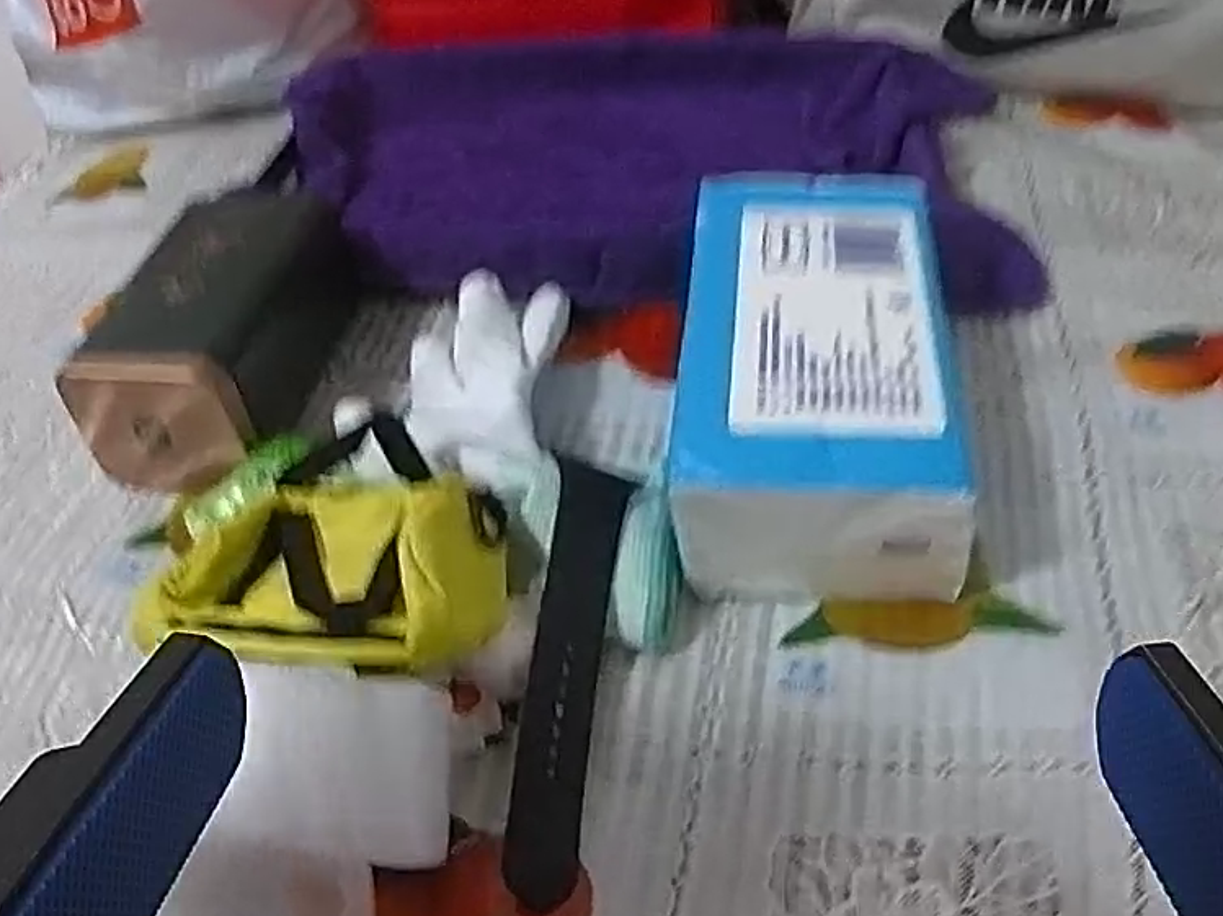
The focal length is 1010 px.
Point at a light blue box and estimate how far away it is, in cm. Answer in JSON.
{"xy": [818, 428], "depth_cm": 29.1}
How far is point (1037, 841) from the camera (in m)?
0.239
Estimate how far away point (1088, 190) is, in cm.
49.1
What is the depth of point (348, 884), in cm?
22.3
